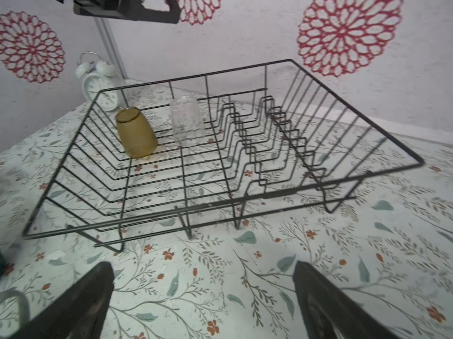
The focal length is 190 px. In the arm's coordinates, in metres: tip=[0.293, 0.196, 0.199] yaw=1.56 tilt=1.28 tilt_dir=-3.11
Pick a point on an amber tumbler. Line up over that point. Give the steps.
Amber tumbler: at (136, 132)
Spot straight below the gripper: (225, 335)
Error right in the picture ≈ -0.151 m
Error up in the picture ≈ 0.279 m
Picture right, in the arm's axes = (cos(yaw), sin(yaw)) = (cos(1.56), sin(1.56)) = (0.011, 1.000)
Picture up, in the arm's axes = (-sin(yaw), cos(yaw)) = (-1.000, 0.011)
Move = error right · picture right + error up · picture up = -0.151 · (0.011, 1.000) + 0.279 · (-1.000, 0.011) = (-0.281, -0.148) m
New position = tip + move = (0.293, 0.196) + (-0.281, -0.148) = (0.012, 0.048) m
Distance to move = √((-0.281)² + (-0.148)²) = 0.318 m
Lined up before the move (within 0.02 m)? 0.318 ≥ 0.02, so no
